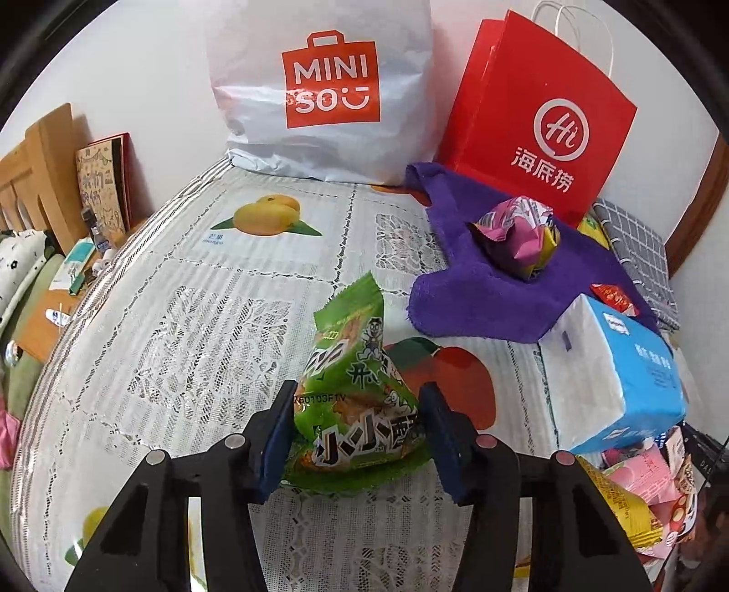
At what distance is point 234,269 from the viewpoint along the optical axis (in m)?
0.167

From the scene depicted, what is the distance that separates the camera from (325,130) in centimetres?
22.5

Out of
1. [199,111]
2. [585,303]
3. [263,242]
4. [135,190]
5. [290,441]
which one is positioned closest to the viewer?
[290,441]

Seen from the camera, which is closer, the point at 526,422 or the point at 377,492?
the point at 377,492

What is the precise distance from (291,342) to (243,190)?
18.1cm

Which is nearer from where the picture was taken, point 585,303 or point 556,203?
point 585,303

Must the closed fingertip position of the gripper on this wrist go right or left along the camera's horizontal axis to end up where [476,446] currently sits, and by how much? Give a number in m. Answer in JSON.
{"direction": "right", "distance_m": 0.034}

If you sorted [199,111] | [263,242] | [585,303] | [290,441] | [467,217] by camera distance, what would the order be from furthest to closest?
[199,111] → [467,217] → [263,242] → [585,303] → [290,441]

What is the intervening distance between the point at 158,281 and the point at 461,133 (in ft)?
1.114

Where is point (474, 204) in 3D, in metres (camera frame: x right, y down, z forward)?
(0.137, -0.132, 0.293)

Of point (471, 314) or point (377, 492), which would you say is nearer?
point (377, 492)

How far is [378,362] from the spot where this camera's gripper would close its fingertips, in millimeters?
47

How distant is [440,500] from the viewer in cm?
10.2

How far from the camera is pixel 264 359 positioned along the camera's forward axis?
132 mm

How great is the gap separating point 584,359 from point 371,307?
0.139 meters

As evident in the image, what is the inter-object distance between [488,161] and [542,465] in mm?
327

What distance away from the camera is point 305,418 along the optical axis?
87 millimetres

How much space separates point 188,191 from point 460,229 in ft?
0.844

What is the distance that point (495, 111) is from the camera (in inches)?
8.70

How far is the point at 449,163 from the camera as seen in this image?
30.0 centimetres

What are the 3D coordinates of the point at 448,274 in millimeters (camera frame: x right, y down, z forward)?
(51, -23, 153)

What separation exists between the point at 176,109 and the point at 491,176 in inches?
19.68

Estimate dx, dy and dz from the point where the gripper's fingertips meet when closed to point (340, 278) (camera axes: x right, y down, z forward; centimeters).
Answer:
(-1.2, -5.8, 4.8)

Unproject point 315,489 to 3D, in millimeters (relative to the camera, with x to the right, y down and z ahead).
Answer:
(-17, 66, 91)

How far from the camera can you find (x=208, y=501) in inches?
1.87

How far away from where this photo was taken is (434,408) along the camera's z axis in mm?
90

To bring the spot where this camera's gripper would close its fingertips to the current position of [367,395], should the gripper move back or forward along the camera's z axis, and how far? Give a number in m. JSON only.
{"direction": "back", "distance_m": 0.042}
